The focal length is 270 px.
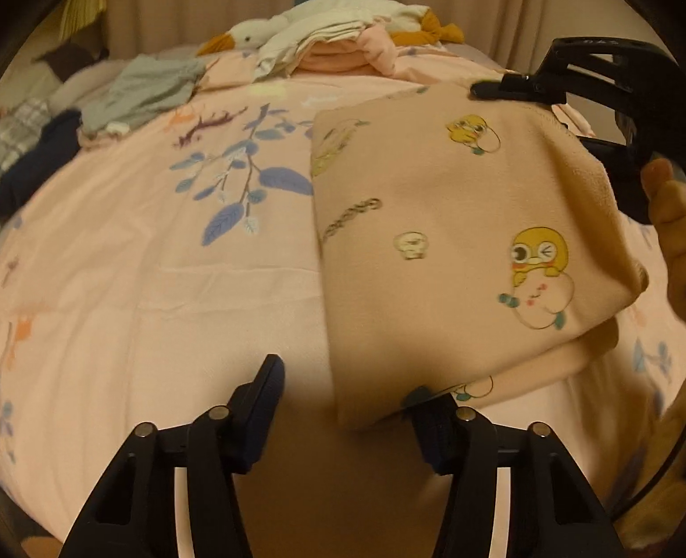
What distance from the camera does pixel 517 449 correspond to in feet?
0.174

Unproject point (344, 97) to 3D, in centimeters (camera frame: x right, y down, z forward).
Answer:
(0.2, -28.9, 35.8)

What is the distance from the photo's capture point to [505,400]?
102 mm

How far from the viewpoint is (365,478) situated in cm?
8.7

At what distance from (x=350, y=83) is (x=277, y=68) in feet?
0.513

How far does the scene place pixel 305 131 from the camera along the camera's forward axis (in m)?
0.262

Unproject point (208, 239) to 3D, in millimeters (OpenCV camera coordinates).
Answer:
(-87, -26, 158)

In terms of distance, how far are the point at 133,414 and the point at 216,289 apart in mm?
82

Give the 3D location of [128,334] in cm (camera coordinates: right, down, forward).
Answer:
(-12.2, 3.0, 11.4)

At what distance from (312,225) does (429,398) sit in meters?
0.121

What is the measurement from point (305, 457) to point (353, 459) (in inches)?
0.78

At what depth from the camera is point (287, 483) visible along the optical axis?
0.084 metres

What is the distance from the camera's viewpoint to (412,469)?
8.9cm

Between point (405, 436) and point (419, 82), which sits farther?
point (419, 82)

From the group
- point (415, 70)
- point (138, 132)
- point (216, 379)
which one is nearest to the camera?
point (216, 379)

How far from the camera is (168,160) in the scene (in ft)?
0.777

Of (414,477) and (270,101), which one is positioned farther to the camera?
(270,101)

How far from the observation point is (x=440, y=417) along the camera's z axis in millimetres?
71

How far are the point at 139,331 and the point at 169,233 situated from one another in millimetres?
79

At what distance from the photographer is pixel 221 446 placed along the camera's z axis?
6.1 centimetres

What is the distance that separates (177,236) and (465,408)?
19.1 centimetres

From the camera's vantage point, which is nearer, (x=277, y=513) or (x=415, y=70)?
(x=277, y=513)

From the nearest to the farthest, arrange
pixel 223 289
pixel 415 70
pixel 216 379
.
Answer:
pixel 216 379, pixel 223 289, pixel 415 70
